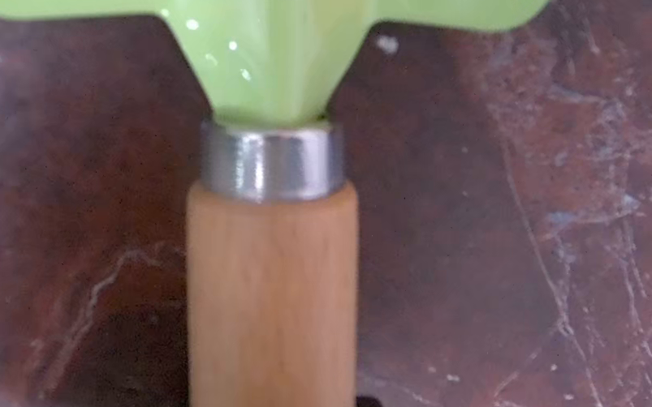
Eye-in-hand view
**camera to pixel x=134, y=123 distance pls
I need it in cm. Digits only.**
7.2

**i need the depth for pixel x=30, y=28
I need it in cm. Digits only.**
6.2

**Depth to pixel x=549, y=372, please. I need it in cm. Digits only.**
13.0

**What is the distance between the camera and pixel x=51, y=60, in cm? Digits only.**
6.4

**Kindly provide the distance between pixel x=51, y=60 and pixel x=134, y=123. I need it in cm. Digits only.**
1.3

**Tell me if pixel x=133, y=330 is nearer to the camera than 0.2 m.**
Yep

